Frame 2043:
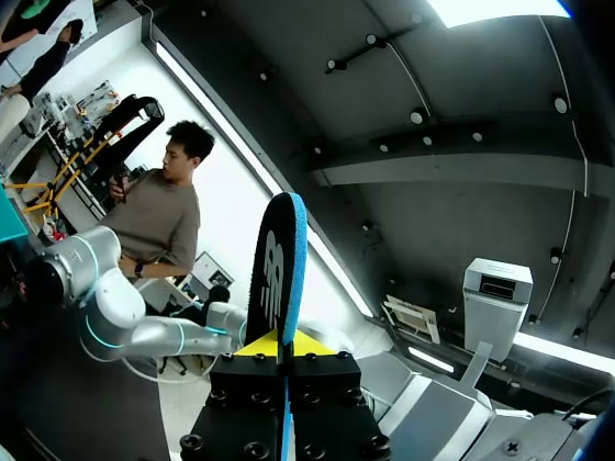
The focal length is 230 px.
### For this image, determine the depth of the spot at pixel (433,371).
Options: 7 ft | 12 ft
12 ft

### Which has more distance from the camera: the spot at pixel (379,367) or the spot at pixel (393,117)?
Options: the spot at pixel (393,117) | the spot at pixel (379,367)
the spot at pixel (393,117)

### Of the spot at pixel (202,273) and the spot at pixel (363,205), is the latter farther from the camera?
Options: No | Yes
Yes

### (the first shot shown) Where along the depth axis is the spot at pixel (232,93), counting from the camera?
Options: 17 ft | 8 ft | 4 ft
8 ft

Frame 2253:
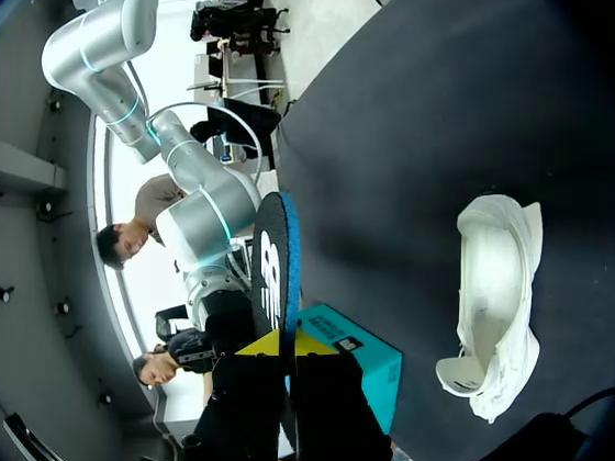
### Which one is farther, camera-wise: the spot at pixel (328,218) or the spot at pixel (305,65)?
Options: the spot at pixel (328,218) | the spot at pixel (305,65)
the spot at pixel (305,65)

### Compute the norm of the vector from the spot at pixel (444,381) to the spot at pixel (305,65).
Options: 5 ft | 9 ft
9 ft

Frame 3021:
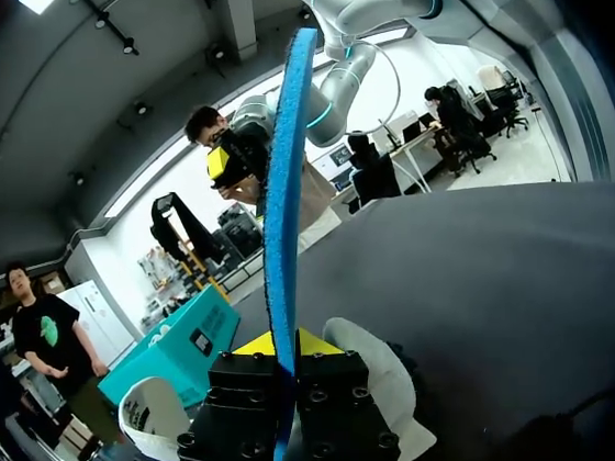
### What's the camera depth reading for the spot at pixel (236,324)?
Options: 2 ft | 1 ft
2 ft

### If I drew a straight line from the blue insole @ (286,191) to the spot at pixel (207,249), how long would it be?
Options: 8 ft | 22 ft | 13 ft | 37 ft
8 ft

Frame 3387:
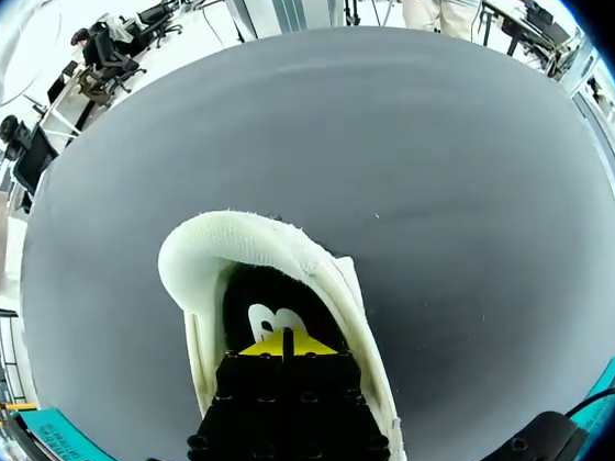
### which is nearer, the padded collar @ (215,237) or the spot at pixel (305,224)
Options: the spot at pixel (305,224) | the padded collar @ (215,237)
the padded collar @ (215,237)

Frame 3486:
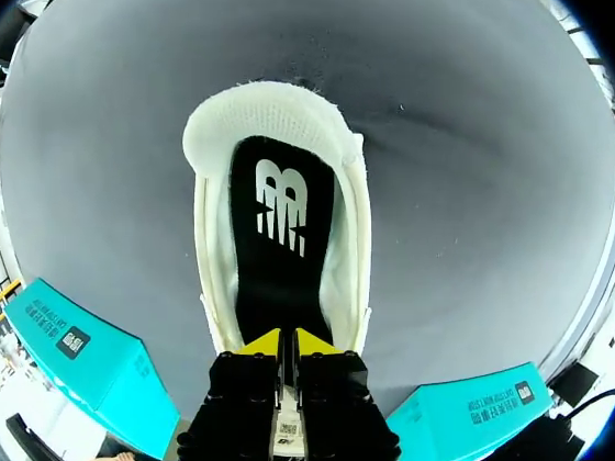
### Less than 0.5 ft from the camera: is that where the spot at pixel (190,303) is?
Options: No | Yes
No

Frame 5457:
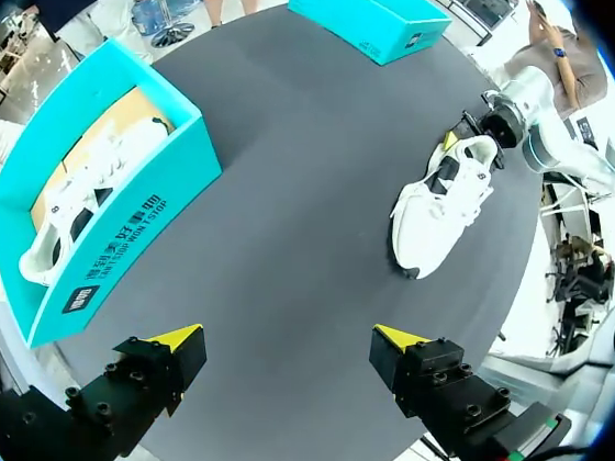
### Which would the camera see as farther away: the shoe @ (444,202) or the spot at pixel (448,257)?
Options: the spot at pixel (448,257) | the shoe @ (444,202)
the spot at pixel (448,257)

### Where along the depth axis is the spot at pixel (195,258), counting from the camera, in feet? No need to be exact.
1 ft

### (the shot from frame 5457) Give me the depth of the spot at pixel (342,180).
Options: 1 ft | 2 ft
1 ft

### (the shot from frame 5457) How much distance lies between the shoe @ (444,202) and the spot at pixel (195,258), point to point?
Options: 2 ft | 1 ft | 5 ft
1 ft

